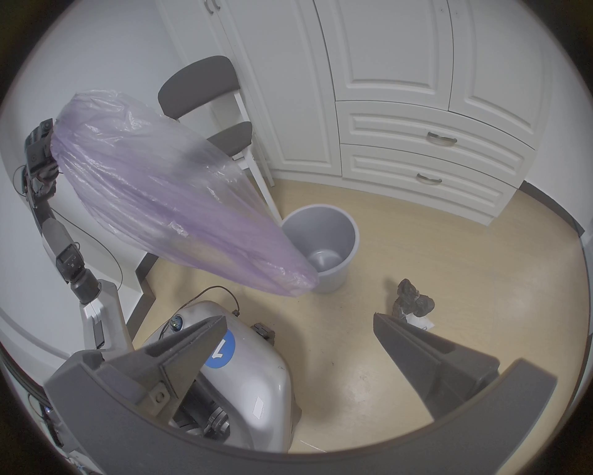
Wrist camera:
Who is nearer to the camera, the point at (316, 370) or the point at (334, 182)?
The point at (316, 370)

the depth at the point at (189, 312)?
35.7cm

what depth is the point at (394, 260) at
55.2cm

